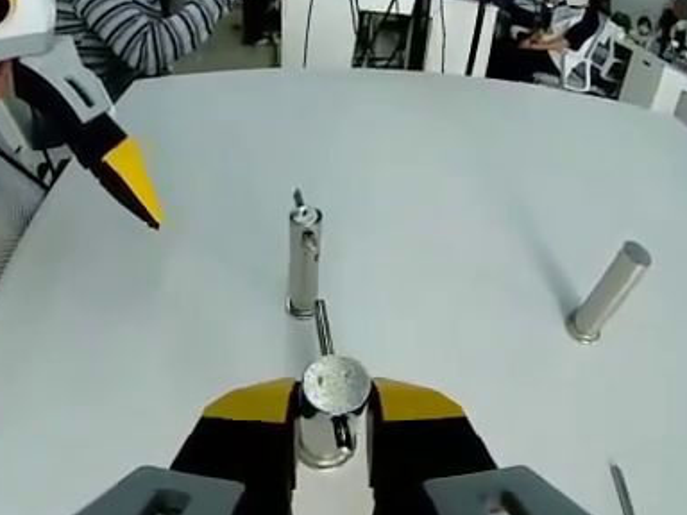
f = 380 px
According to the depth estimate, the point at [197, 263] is 21.5 cm from the camera.
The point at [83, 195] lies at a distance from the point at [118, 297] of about 12.4 cm.
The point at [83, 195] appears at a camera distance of 25.0 cm.
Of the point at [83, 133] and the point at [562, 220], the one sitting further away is the point at [562, 220].
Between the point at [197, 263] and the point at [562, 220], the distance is 27.7 cm.
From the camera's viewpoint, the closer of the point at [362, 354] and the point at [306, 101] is the point at [362, 354].
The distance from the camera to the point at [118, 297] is 18.8 cm.
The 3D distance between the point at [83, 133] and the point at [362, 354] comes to 18.4 cm.
